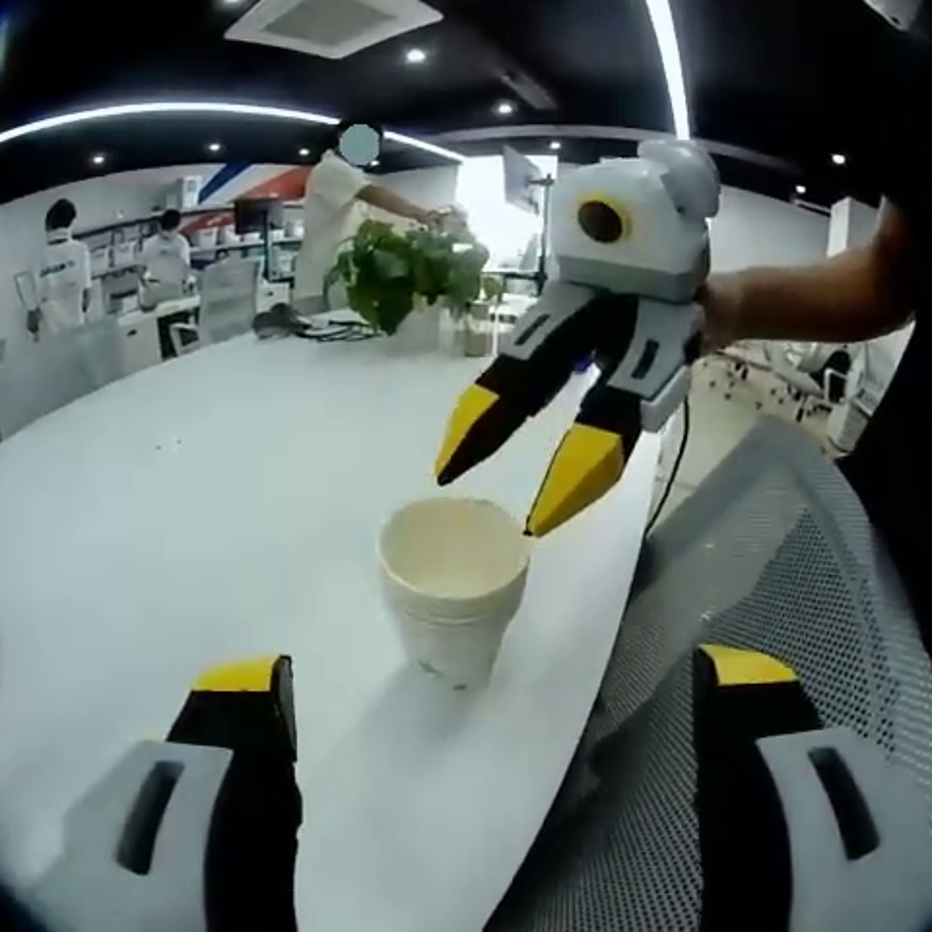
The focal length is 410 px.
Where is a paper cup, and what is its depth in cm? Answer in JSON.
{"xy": [453, 554], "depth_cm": 21.3}
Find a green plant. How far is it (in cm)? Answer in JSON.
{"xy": [389, 266], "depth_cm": 73.0}
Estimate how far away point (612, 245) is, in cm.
16.5
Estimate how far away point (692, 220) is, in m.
0.15
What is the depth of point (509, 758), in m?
0.19
